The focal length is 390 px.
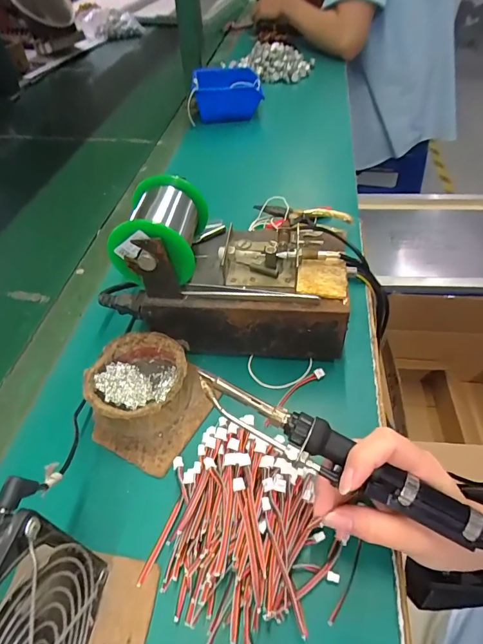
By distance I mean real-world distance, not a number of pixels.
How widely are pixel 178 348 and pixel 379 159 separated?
4.107 feet

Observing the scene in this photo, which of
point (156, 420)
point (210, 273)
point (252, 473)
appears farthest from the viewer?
point (210, 273)

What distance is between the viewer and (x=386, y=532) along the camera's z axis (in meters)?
0.228

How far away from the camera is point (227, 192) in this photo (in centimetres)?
98.3

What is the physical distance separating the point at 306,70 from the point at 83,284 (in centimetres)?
67.7

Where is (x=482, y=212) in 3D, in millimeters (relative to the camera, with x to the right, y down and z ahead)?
(706, -320, 1151)

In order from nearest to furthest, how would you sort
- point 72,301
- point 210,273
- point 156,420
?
point 156,420, point 210,273, point 72,301

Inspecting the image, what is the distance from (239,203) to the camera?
1.014m

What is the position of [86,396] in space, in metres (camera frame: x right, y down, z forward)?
(-0.122, 0.059, 0.310)

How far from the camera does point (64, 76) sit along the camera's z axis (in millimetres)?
1104

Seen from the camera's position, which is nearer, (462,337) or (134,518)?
(134,518)

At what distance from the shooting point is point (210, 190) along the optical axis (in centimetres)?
97.9

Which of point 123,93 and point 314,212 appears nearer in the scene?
point 314,212

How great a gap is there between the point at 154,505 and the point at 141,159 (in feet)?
1.849

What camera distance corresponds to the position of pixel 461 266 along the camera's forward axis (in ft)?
3.390

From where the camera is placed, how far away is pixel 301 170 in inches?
38.38

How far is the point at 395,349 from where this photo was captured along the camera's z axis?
3.669 feet

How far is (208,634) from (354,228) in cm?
43.2

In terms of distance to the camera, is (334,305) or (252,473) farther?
(334,305)

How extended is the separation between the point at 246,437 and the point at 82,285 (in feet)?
0.917

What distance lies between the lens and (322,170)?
0.974 m

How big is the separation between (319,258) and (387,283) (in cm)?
69.5

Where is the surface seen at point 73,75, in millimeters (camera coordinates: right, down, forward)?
(-476, -699, 1116)
